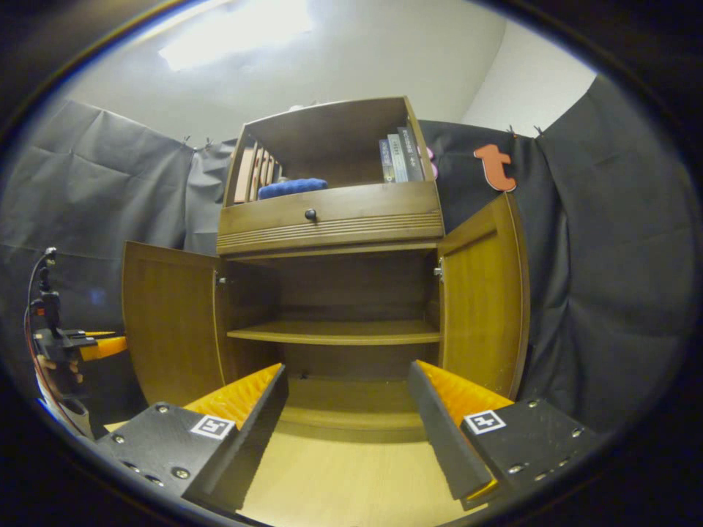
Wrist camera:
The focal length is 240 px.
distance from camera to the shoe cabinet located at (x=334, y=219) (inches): 20
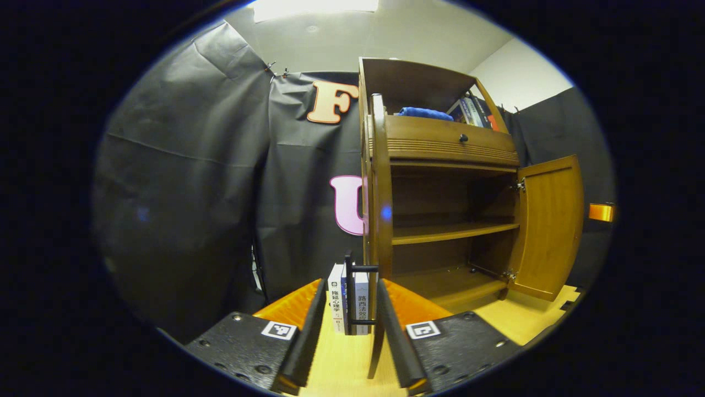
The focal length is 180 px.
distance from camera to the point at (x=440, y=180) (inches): 28
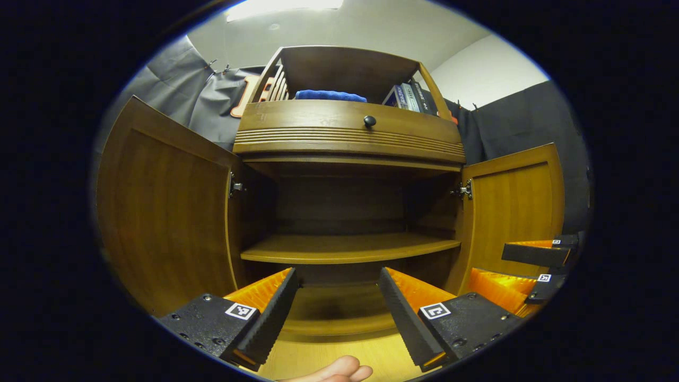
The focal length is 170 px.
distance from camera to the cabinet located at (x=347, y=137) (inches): 12
